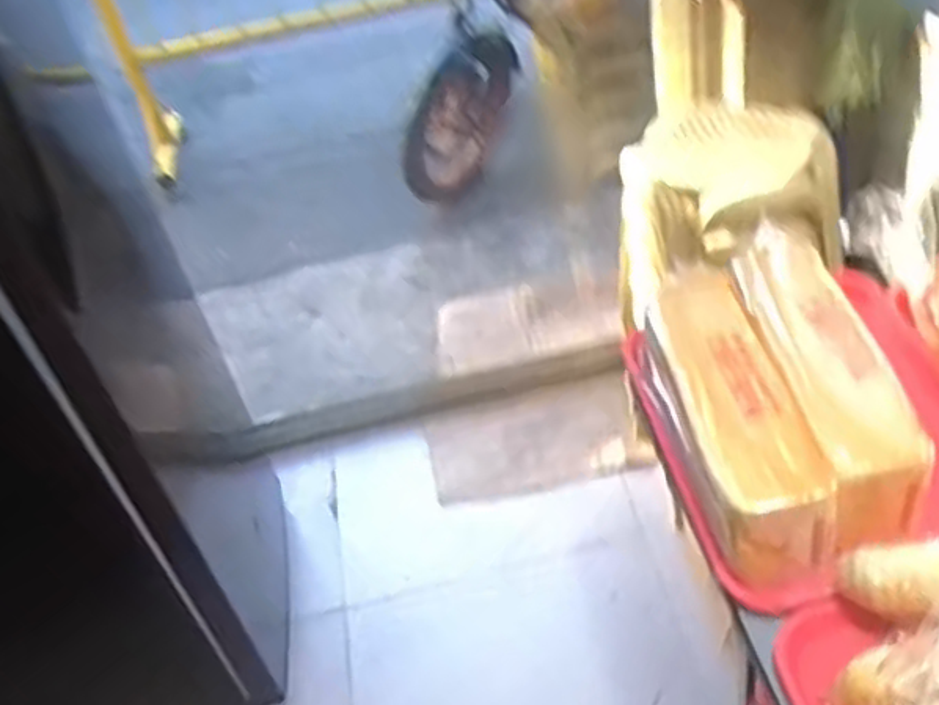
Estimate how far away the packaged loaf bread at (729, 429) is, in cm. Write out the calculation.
Edges: (674, 276), (804, 575)
Real span ≈ 31.5 cm
Span in the image = √((804 - 674)² + (575 - 276)²) = 326 px
Focal length ≈ 950 px
Distance = focal length × real span / span in the image = 950 × 31.5 / 326 = 91.8 cm
